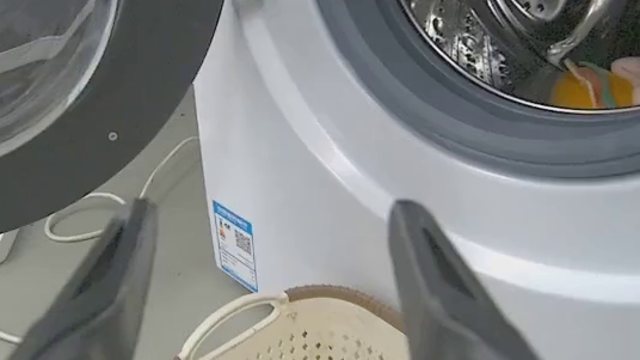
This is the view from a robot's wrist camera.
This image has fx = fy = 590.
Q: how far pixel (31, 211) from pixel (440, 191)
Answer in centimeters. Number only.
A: 33.2
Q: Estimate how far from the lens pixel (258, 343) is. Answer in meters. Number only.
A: 0.537
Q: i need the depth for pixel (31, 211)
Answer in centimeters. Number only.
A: 46.2
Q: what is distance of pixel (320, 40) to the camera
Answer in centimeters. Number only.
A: 48.9
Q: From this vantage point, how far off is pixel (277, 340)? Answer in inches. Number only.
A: 21.7
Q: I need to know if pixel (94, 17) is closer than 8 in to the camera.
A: No.
